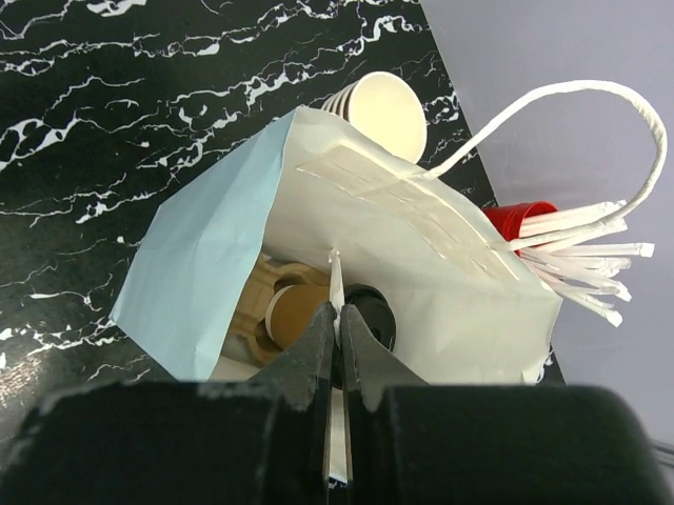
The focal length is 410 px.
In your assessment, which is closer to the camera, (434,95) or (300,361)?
(300,361)

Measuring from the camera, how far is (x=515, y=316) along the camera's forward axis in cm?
27.4

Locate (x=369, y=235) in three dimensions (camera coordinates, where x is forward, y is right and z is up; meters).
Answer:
(0.301, 0.020, 0.016)

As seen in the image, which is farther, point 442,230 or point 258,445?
point 442,230

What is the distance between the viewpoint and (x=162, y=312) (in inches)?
7.77

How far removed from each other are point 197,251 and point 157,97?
0.276 meters

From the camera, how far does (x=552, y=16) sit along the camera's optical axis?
48.1 centimetres

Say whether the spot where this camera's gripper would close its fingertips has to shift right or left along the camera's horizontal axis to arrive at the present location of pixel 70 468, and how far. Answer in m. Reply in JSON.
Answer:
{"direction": "left", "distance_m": 0.018}

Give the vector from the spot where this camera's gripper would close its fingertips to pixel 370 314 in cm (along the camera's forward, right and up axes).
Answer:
(18.9, 2.5, -2.7)

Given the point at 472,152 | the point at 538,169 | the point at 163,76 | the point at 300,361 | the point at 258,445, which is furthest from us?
the point at 472,152

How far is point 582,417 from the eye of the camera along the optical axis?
3.3cm

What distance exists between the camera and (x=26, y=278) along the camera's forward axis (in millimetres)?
325

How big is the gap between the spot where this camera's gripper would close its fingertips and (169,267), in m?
0.110

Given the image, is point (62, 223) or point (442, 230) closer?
point (442, 230)

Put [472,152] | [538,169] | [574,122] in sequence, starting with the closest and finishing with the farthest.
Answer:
[574,122] < [538,169] < [472,152]

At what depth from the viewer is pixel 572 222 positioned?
474 mm

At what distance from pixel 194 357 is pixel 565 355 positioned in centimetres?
74.9

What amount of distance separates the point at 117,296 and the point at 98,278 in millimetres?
22

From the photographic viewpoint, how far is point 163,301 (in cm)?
20.1

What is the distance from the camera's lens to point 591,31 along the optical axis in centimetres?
46.1

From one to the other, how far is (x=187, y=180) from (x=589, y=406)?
41.0cm

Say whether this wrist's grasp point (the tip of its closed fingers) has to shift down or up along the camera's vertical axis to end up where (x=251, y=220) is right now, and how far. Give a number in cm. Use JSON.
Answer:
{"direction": "up", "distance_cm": 3.3}

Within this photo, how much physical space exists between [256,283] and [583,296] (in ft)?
1.127

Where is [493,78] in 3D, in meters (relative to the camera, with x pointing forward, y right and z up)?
(0.569, 0.212, 0.248)

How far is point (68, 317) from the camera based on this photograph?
1.112 feet

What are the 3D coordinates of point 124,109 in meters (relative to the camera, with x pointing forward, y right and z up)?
(0.369, -0.195, 0.133)

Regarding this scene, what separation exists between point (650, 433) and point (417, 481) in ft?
2.862
